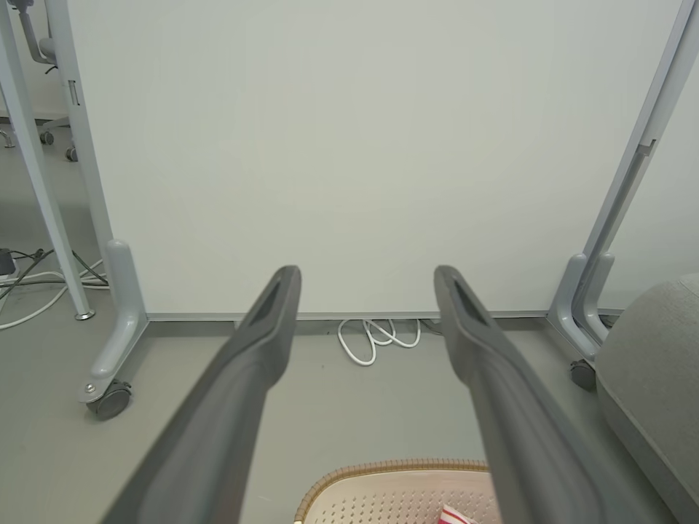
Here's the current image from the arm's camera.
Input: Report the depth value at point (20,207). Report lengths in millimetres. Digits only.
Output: 1318
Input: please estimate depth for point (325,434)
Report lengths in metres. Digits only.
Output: 0.632
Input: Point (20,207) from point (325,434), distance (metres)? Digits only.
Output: 1.420
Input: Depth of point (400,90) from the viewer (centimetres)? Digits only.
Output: 57.5
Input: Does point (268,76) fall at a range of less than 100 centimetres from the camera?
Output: Yes
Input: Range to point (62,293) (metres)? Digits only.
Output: 0.930
